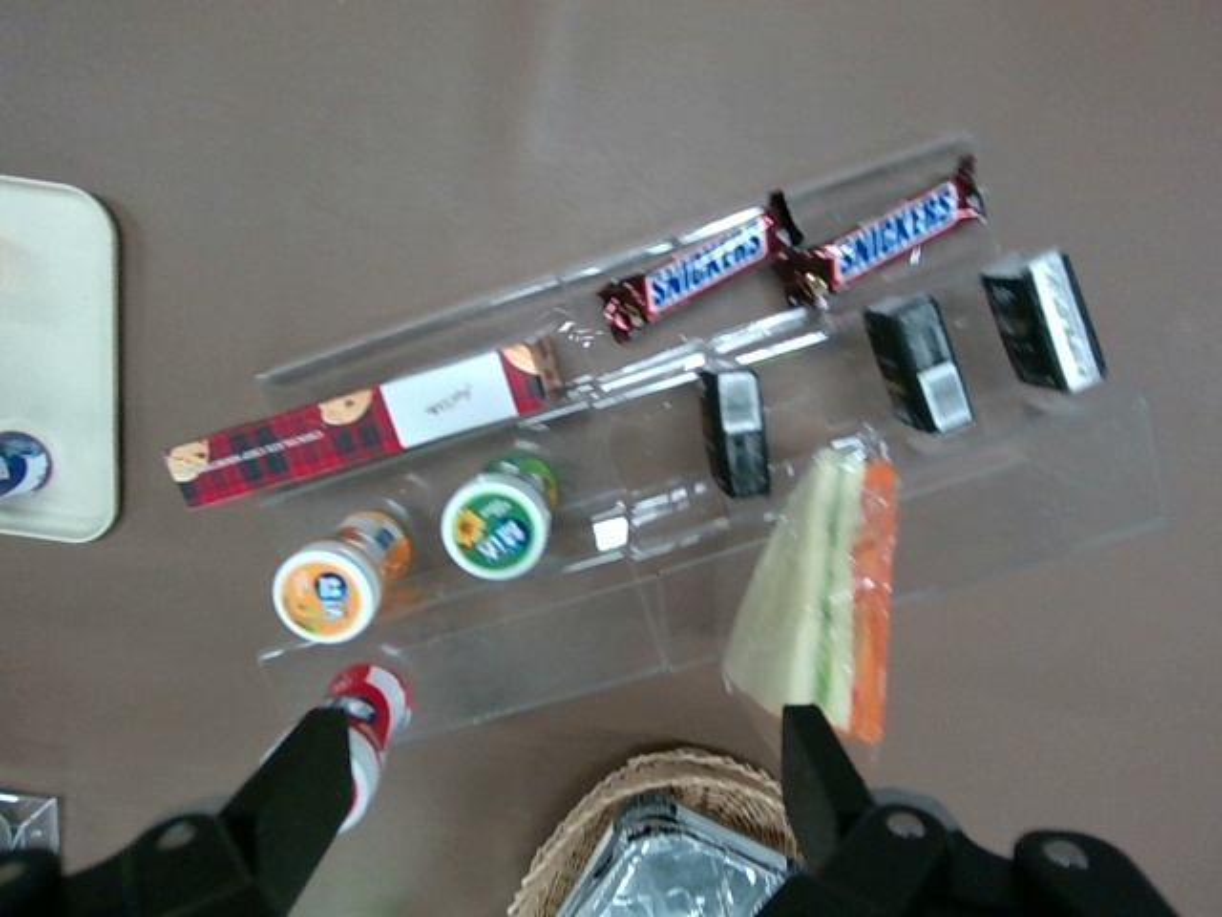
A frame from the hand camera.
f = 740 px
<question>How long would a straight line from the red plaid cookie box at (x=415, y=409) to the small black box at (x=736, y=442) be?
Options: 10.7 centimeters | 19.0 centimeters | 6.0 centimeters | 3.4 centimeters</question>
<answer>19.0 centimeters</answer>
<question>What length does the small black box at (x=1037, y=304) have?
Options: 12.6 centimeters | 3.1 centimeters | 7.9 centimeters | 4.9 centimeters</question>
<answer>7.9 centimeters</answer>
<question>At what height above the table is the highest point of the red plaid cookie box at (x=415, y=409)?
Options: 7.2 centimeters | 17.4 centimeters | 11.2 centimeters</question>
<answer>11.2 centimeters</answer>
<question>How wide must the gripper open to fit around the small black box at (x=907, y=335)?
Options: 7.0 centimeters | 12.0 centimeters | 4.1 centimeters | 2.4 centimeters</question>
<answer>4.1 centimeters</answer>
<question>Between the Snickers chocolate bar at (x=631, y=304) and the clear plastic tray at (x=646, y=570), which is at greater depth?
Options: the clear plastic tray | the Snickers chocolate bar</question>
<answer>the clear plastic tray</answer>
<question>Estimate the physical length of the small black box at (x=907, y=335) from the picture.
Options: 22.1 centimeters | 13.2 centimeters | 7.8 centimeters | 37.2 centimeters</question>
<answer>7.8 centimeters</answer>
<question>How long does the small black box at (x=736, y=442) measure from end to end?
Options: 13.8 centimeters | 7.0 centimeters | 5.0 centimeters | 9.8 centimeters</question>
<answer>7.0 centimeters</answer>
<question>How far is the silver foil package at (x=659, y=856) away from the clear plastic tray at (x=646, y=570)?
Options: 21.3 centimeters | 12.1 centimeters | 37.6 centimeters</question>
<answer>21.3 centimeters</answer>
